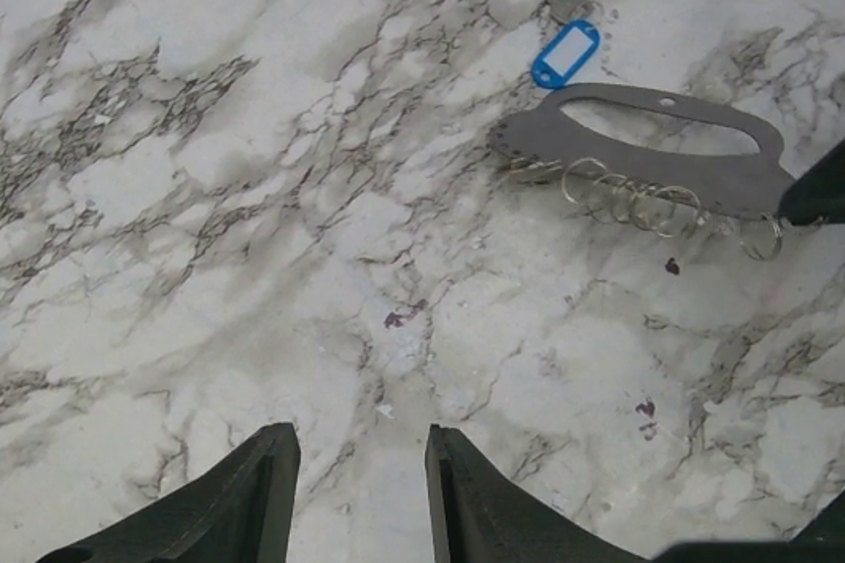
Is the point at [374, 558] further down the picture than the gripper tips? Yes.
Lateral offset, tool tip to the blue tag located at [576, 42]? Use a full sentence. With respect to the gripper tips, the lateral displacement of the blue tag located at [576, 42] is 0.115m right.
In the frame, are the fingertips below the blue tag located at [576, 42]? Yes.
